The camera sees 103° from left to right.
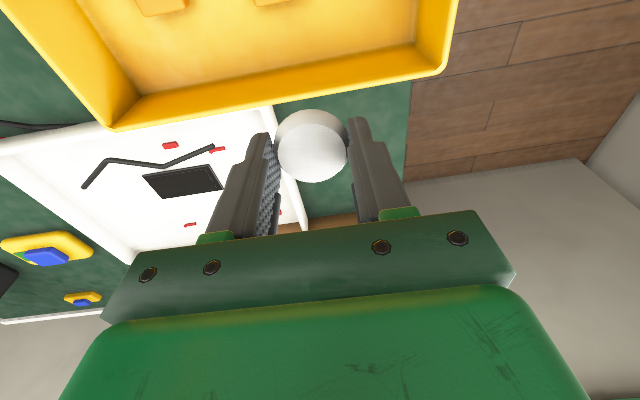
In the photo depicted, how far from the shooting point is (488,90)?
131.1 cm

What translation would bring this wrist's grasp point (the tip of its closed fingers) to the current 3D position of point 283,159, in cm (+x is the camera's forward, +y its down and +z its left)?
(-0.6, 0.8, 1.6)

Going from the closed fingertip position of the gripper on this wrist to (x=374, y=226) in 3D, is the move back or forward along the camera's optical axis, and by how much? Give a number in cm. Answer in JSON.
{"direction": "back", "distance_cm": 8.3}

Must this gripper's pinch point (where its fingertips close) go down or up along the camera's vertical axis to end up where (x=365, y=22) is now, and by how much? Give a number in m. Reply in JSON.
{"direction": "up", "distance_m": 0.269}

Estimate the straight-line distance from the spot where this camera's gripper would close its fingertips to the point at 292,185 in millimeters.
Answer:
485

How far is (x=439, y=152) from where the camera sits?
1.580 meters

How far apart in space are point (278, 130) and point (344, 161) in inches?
1.58

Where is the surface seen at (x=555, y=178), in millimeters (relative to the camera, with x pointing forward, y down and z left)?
(1569, -131, -1439)

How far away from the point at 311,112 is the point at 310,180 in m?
0.040

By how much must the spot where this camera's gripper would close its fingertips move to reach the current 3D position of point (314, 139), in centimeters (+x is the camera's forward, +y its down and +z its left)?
(-1.4, -0.1, -0.2)

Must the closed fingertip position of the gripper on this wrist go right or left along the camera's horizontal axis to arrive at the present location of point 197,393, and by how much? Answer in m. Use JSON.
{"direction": "left", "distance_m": 0.017}

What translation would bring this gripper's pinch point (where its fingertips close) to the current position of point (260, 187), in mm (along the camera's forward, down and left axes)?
(-43, 26, 20)

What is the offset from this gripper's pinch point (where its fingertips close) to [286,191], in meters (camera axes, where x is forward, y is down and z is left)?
(0.558, 0.008, 0.088)

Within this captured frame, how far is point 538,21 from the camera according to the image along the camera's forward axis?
110.1 cm

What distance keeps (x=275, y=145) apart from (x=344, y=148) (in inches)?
1.50

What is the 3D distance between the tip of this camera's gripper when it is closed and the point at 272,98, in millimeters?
288

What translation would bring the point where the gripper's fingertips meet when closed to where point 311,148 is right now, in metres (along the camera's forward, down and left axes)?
(-0.011, 0.003, 0.000)

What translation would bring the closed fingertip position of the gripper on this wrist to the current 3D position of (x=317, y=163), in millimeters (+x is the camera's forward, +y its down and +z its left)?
(-4, 10, -3)

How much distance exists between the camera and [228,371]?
0.047m

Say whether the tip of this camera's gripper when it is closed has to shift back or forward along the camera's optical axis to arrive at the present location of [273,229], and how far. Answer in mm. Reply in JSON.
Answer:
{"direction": "back", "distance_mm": 32}
